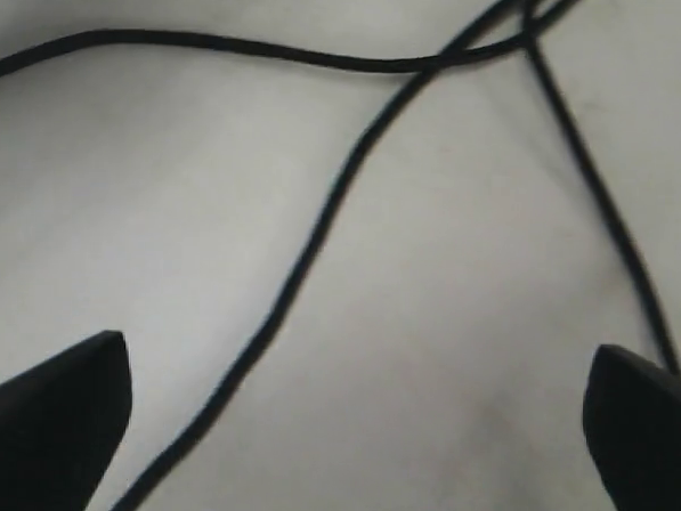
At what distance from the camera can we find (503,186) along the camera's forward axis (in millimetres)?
255

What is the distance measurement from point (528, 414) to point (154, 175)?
18.3 cm

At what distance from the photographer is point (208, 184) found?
237 millimetres

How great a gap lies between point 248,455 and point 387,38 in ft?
0.643

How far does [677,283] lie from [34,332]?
271 mm

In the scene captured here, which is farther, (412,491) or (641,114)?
(641,114)

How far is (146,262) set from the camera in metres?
0.227

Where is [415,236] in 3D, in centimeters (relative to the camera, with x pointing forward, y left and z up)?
(24.4, -3.3, 0.8)

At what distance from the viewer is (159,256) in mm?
228

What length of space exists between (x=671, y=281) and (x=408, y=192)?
0.126 meters

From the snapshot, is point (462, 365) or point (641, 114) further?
point (641, 114)

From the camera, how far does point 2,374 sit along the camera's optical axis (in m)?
0.212

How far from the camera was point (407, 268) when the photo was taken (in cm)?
24.0

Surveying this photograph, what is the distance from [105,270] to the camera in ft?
0.736

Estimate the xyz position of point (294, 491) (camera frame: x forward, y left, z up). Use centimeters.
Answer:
(21.8, 1.7, -8.9)

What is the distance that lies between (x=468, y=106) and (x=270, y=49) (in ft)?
0.313

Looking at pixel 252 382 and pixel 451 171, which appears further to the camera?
pixel 451 171

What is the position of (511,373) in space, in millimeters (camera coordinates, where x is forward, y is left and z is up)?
(236, -71, -49)

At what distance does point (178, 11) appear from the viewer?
257 millimetres

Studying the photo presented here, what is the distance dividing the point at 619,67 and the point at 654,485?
0.238 m

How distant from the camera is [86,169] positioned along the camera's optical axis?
0.232 meters
